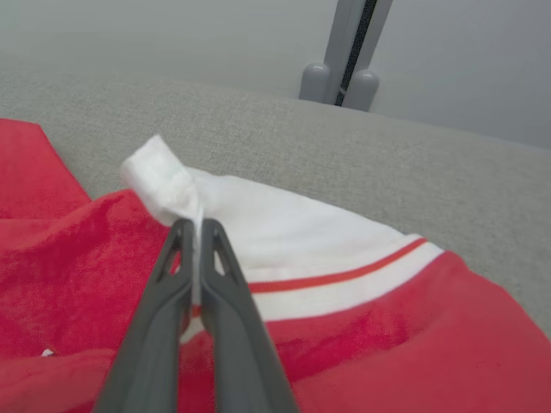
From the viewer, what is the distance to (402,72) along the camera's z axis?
0.539m

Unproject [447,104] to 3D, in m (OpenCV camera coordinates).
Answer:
(0.241, -0.147, 0.561)

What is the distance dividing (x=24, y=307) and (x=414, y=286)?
17.3 cm

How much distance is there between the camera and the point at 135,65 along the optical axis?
2.027 ft

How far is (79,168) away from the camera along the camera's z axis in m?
0.219

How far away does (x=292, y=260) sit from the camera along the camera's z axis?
15.8cm

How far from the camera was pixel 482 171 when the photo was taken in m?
0.269

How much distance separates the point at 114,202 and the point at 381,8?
18.05 inches

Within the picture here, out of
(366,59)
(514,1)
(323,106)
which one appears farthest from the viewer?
(366,59)

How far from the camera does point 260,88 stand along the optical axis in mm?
598

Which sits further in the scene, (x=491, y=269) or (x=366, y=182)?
(x=366, y=182)

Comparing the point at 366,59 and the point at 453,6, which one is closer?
the point at 453,6

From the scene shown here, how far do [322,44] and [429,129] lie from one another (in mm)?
287

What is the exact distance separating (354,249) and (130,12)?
573 mm

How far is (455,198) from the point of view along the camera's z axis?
243 millimetres

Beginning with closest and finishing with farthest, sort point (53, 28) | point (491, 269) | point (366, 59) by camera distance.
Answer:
1. point (491, 269)
2. point (366, 59)
3. point (53, 28)

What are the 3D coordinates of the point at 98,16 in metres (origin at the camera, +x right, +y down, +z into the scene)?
(-0.303, -0.333, 0.561)

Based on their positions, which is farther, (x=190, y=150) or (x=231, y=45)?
(x=231, y=45)

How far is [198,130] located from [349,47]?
350 millimetres

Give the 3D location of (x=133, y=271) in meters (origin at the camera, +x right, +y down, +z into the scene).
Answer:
(-0.065, 0.030, 0.152)

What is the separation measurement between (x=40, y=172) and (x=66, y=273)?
0.262 ft

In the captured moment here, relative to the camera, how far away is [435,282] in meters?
0.171

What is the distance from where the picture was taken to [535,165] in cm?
28.2
